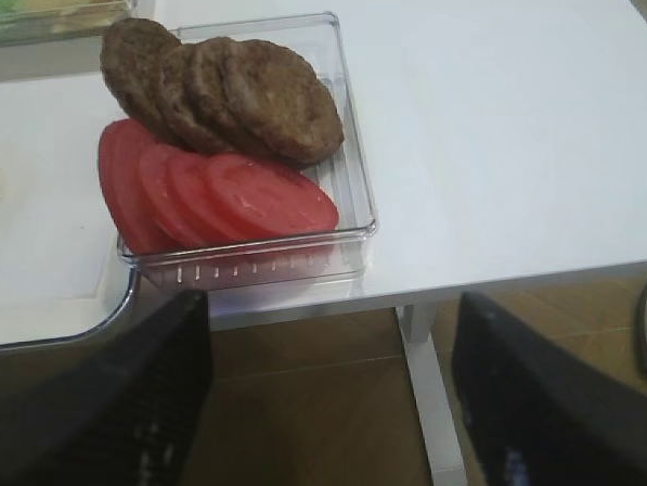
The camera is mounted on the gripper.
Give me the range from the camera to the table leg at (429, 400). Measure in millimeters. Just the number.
987

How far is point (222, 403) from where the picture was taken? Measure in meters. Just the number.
1.050

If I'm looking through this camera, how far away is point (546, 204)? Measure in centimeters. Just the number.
32.8

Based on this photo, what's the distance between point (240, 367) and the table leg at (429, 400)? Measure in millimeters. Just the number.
379

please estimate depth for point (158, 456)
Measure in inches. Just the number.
3.7

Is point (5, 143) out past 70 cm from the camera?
nope

